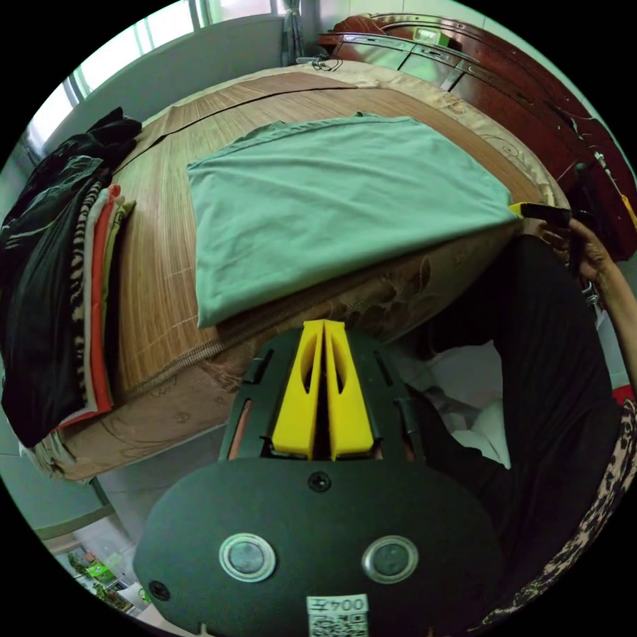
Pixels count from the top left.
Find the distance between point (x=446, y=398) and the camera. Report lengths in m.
That's 0.715 m.
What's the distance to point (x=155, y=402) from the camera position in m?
That's 0.219 m.
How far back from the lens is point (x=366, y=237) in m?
Roughly 0.250 m.
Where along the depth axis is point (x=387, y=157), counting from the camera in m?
That's 0.317 m.
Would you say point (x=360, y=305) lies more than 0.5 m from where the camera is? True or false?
false
